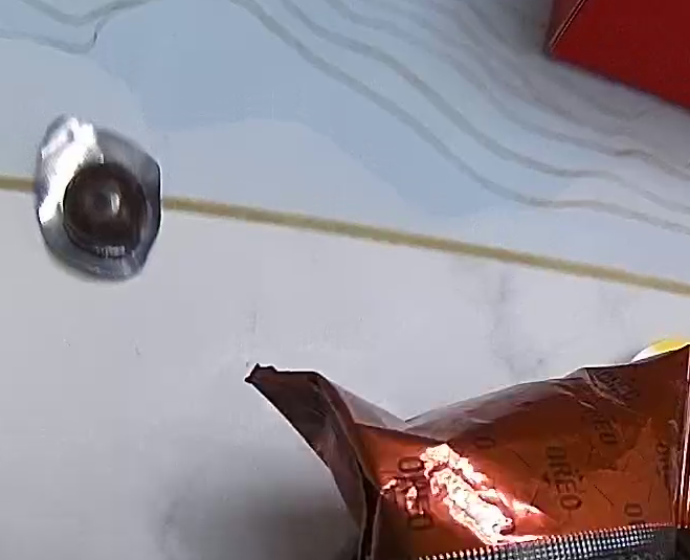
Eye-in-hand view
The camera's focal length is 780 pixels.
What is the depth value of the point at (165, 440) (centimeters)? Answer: Depth: 19.7 centimeters.
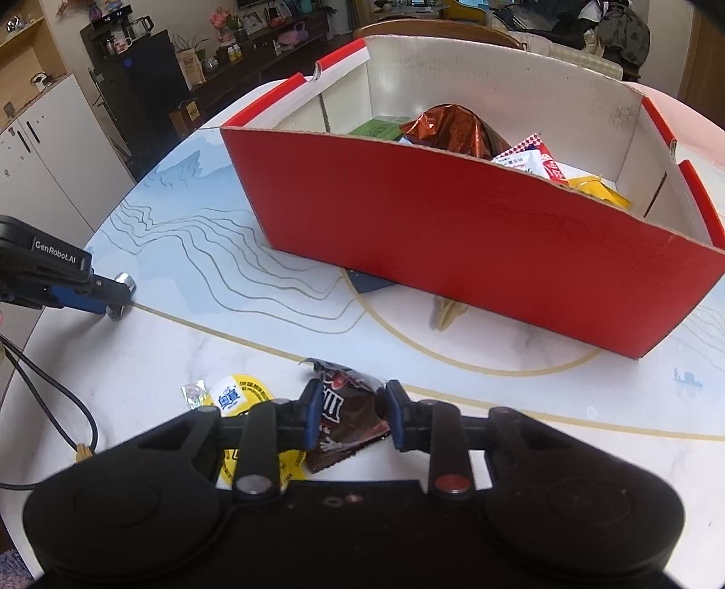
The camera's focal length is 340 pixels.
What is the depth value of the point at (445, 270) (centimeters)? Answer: Depth: 18.7 centimeters.
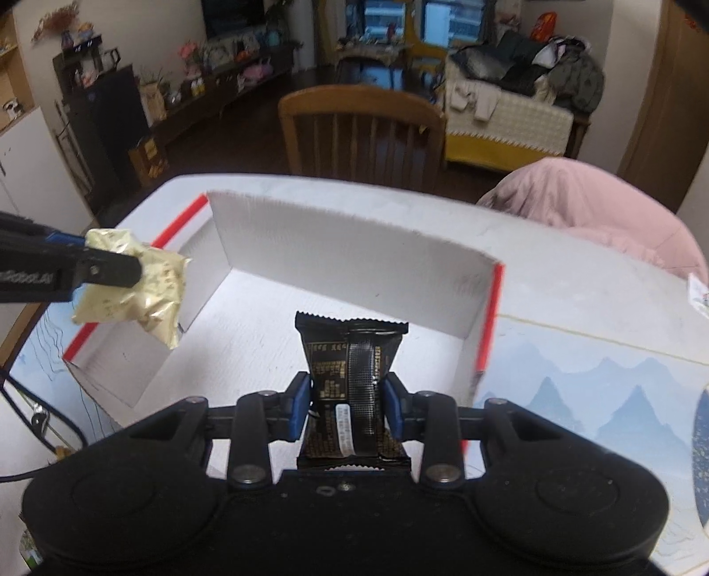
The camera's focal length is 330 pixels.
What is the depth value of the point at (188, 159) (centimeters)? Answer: Depth: 214.7 centimeters.
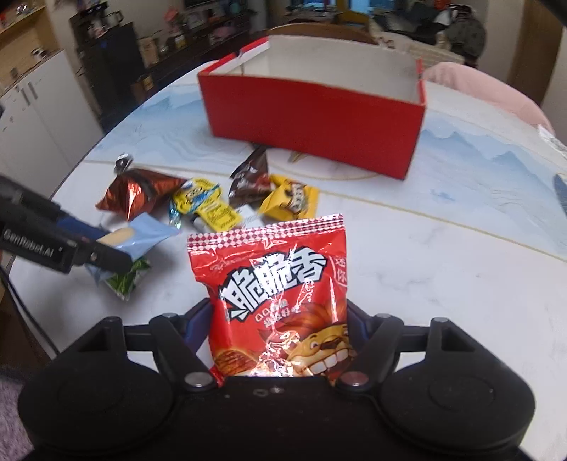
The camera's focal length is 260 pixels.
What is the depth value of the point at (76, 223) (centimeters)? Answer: Depth: 18.6 centimeters.
